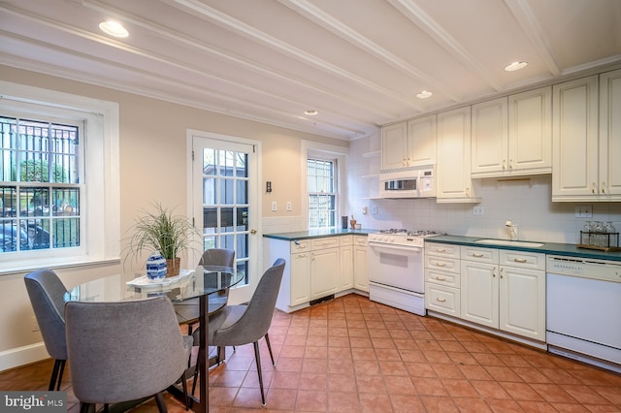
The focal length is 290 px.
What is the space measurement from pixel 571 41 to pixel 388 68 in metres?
1.26

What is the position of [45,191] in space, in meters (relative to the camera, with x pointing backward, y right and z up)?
(-2.48, -2.29, 0.13)

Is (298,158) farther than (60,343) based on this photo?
Yes

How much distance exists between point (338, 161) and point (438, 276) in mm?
2435

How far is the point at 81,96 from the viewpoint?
8.16 feet

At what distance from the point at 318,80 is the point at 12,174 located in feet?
8.77

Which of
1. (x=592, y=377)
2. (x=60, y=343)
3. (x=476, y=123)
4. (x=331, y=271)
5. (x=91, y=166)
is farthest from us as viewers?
(x=331, y=271)

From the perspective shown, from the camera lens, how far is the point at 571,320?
7.71ft

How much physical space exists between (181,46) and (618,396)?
12.5ft

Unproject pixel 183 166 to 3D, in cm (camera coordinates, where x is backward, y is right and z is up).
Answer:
(-310, -136, 43)

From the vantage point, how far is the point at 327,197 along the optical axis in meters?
4.72

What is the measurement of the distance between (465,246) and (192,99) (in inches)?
128

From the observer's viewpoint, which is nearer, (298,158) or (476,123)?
(476,123)

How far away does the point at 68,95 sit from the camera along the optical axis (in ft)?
7.97

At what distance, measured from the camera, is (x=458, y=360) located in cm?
238

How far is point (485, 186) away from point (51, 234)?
4.37 meters

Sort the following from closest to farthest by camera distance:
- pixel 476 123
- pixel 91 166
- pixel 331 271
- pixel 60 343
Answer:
pixel 60 343 → pixel 91 166 → pixel 476 123 → pixel 331 271

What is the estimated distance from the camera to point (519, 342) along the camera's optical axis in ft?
8.71

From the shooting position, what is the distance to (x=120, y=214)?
269 cm

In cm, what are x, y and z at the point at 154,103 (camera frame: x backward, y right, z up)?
(-289, -157, 104)

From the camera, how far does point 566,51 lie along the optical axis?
220cm

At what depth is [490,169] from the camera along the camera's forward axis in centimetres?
304

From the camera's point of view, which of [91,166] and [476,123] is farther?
[476,123]
